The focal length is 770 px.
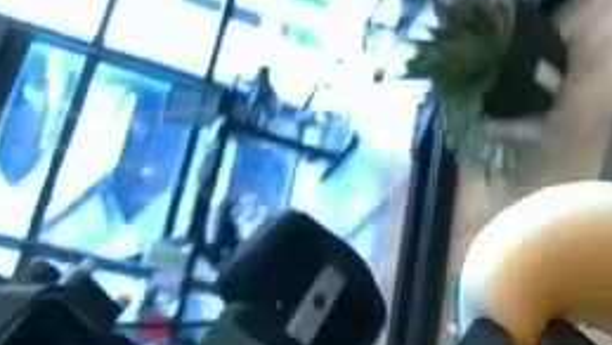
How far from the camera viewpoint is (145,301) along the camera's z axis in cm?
419.7

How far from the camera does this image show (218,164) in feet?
14.916

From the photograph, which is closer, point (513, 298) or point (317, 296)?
point (513, 298)

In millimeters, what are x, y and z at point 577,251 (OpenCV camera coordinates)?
(35, 10, 95)

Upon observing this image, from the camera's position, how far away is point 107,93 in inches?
182.28

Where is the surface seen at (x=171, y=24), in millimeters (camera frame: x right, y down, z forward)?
(-744, -847, 4767)

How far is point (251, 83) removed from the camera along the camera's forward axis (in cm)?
471.0

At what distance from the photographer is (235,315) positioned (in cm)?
25.9

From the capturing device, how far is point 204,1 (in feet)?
15.782

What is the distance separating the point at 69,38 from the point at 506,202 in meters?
4.400

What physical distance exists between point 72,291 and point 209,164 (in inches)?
168.87

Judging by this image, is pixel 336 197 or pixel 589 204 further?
pixel 336 197

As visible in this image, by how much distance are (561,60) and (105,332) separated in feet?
1.289

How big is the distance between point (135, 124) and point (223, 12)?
2.751 feet

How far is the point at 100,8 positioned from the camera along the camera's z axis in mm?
4737

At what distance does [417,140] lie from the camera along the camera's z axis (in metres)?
0.767

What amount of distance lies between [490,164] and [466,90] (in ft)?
0.245

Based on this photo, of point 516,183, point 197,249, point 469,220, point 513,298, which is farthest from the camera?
point 197,249

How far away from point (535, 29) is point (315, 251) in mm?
320

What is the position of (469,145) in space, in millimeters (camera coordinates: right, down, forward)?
(125, -21, 575)

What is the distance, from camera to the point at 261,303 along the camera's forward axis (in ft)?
0.909

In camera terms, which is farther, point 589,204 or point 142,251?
point 142,251

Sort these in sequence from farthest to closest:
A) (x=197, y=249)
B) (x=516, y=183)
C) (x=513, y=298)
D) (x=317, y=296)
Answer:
(x=197, y=249) > (x=516, y=183) > (x=317, y=296) > (x=513, y=298)
